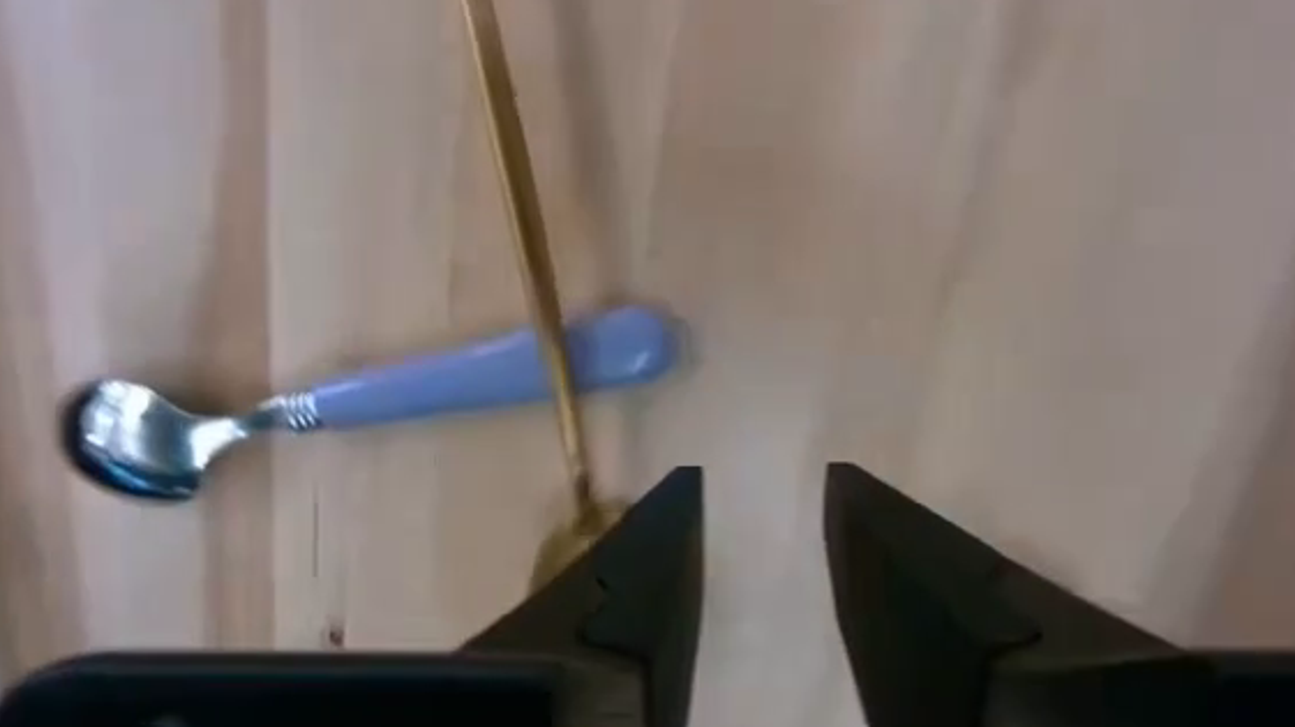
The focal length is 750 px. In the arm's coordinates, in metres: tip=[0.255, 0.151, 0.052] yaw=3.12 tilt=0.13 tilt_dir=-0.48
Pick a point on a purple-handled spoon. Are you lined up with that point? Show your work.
Purple-handled spoon: pixel (141, 446)
Spot straight below the gripper: (783, 378)
Error right in the picture ≈ -0.158 m
Error up in the picture ≈ -0.020 m
Picture right, in the arm's axes = (cos(yaw), sin(yaw)) = (cos(3.12), sin(3.12)) = (-1.000, 0.022)
Picture up, in the arm's axes = (-sin(yaw), cos(yaw)) = (-0.022, -1.000)
Move = error right × picture right + error up × picture up = -0.158 × (-1.000, 0.022) + (-0.020) × (-0.022, -1.000) = (0.158, 0.017) m
New position = tip + move = (0.255, 0.151) + (0.158, 0.017) = (0.413, 0.168) m
Length of the move = √(0.158² + 0.017²) = 0.159 m
Lined up (within 0.02 m)? 0.159 ≥ 0.02, so no
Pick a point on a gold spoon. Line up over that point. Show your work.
Gold spoon: pixel (502, 111)
Spot straight below the gripper: (783, 378)
Error right in the picture ≈ -0.060 m
Error up in the picture ≈ 0.057 m
Picture right, in the arm's axes = (cos(yaw), sin(yaw)) = (cos(3.12), sin(3.12)) = (-1.000, 0.022)
Picture up, in the arm's axes = (-sin(yaw), cos(yaw)) = (-0.022, -1.000)
Move = error right × picture right + error up × picture up = -0.060 × (-1.000, 0.022) + 0.057 × (-0.022, -1.000) = (0.059, -0.058) m
New position = tip + move = (0.255, 0.151) + (0.059, -0.058) = (0.314, 0.093) m
Length of the move = √(0.059² + (-0.058)²) = 0.083 m
Already lined up (within 0.02 m)? 0.083 ≥ 0.02, so no
